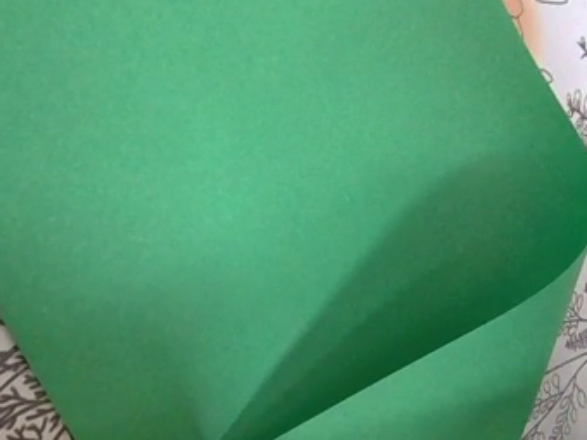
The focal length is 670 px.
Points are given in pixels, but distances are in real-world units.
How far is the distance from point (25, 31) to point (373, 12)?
52mm

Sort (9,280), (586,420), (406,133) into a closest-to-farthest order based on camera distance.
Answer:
(9,280)
(406,133)
(586,420)

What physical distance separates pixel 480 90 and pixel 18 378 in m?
0.086

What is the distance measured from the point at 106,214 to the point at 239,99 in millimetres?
24

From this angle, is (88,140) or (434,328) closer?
(88,140)

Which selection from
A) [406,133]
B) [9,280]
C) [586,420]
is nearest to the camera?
[9,280]

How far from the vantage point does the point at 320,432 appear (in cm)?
10.0

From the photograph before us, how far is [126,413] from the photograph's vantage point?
84mm

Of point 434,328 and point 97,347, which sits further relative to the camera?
point 434,328

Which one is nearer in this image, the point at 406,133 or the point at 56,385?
the point at 56,385

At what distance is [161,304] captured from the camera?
0.086 meters

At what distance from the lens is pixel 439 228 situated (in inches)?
4.48

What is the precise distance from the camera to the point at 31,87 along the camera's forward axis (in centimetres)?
7.4

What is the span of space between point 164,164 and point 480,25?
61 mm

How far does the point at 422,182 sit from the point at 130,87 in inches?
2.01

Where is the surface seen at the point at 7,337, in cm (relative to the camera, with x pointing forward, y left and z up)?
(7.5, 3.4, -1.4)

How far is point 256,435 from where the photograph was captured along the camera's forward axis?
9.6 cm

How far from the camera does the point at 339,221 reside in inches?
4.02

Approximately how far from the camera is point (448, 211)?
0.115 metres

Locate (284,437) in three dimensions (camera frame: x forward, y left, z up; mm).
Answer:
(97, 1, -32)

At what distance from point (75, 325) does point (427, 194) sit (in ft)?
0.198

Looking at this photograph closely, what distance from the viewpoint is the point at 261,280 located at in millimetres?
95

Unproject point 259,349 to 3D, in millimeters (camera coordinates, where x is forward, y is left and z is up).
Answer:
(95, 5, -18)
